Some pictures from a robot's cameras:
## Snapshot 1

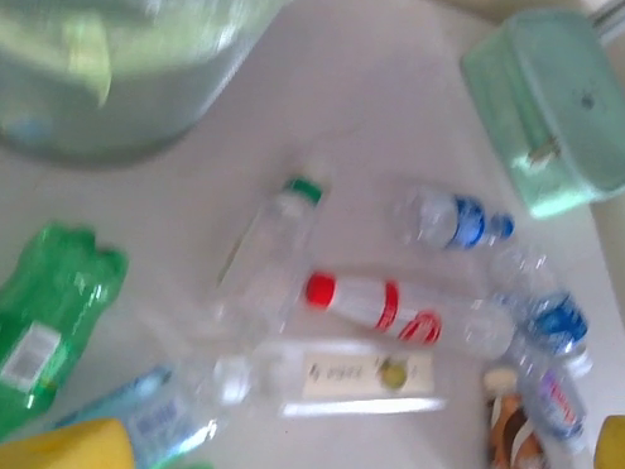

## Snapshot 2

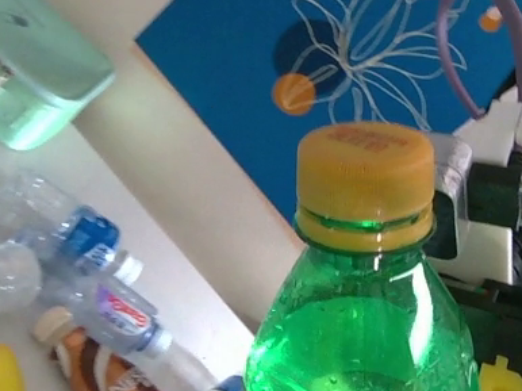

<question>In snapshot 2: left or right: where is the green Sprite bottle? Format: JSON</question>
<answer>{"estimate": "right"}</answer>
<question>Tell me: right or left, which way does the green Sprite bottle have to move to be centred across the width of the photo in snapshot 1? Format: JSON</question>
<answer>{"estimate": "right"}</answer>
